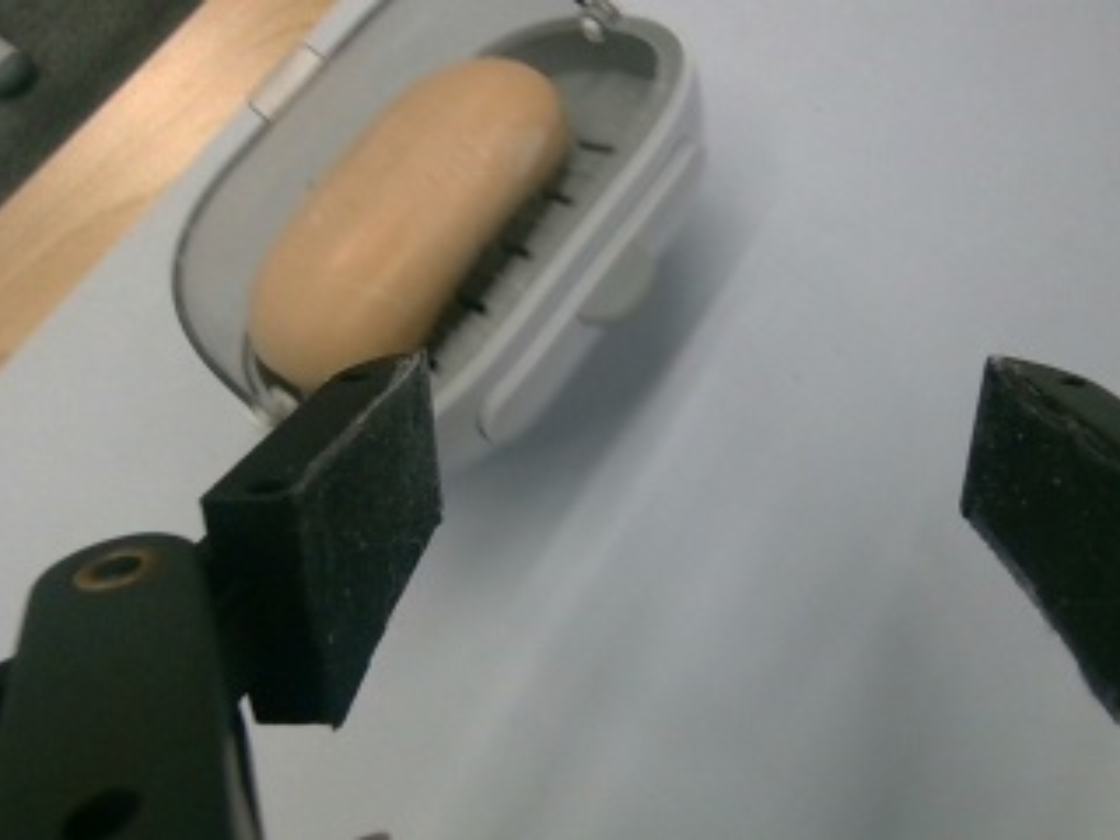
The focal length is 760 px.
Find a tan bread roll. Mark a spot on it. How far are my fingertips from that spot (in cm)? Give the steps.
Where the fingertips would meet: at (688, 387), depth ≈ 10.8 cm
Tan bread roll: at (400, 211), depth ≈ 15.7 cm
Forward = object depth - fingertip depth = 15.7 - 10.8 = 4.9 cm
Right of the fingertips ≈ -5.7 cm
Down from the fingertips ≈ -3.9 cm
Straight-line distance = sqrt(forward^2 + right^2 + down^2) = sqrt(4.9^2 + (-5.7)^2 + (-3.9)^2) = 8.5 cm
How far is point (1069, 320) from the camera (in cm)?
20.8
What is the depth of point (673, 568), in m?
0.195
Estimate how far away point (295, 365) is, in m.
0.157
